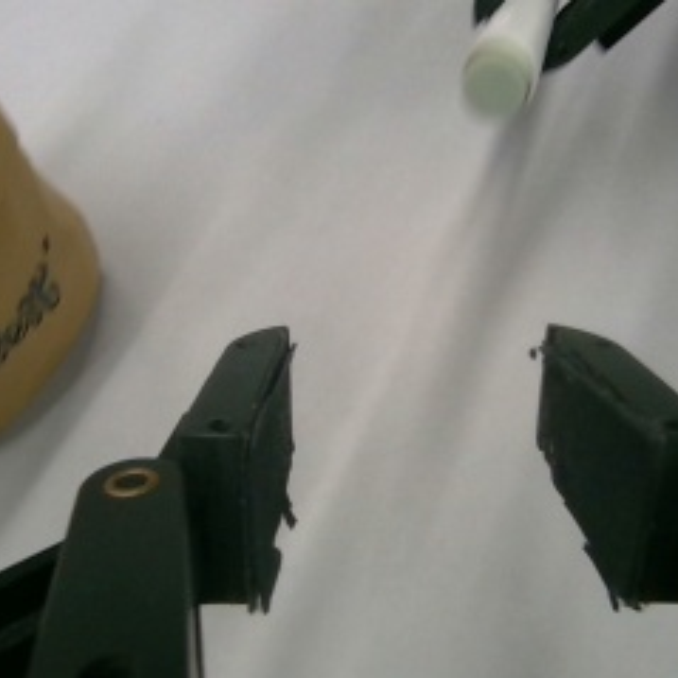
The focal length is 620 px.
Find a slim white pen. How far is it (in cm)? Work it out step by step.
Pixel: (503, 63)
Opposite edges: (472, 45), (541, 63)
Size in pixels = sqrt((541 - 472)^2 + (63 - 45)^2) = 71 px
Real size ≈ 1.7 cm
Depth = focal length * real size / size in pixels = 620 * 1.7 / 71 = 14.8 cm
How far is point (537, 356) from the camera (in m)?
0.185
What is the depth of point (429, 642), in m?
0.154
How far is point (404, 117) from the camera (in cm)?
21.8
